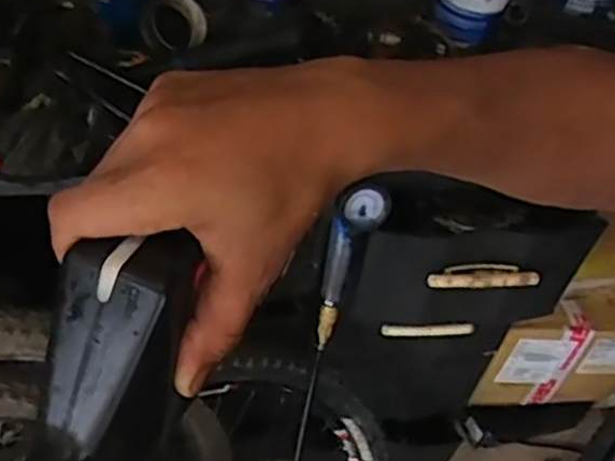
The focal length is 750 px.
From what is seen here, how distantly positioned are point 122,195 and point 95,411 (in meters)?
0.09

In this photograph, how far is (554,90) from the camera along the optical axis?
0.39 meters

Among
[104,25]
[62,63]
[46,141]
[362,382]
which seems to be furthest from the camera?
[362,382]

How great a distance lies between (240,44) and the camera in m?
1.03

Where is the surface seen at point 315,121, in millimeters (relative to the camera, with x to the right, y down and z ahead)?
(3, -46, 316)

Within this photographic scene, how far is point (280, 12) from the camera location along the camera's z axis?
3.699 ft

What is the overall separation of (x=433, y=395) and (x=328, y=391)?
361 millimetres

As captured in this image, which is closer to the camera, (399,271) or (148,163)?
(148,163)

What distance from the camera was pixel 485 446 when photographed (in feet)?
5.30

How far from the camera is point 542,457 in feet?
5.36

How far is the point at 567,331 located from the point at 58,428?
1150 mm

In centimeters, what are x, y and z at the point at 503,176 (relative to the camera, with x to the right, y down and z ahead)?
(9.8, -2.7, 39.4)

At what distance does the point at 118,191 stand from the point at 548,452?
154.6 centimetres

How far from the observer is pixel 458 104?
1.161ft

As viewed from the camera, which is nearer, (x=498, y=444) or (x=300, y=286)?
(x=300, y=286)

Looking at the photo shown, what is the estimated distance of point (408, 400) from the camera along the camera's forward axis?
1.39m

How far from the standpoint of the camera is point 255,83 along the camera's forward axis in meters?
0.32

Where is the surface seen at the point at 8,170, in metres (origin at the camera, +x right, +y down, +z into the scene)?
(-0.333, -0.067, 0.797)

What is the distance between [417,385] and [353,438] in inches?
8.37

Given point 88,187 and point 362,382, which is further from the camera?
point 362,382

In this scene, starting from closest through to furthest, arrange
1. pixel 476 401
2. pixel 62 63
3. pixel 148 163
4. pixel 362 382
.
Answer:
pixel 148 163
pixel 62 63
pixel 362 382
pixel 476 401

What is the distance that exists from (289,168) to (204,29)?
0.78m

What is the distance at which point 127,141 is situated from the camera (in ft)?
0.99
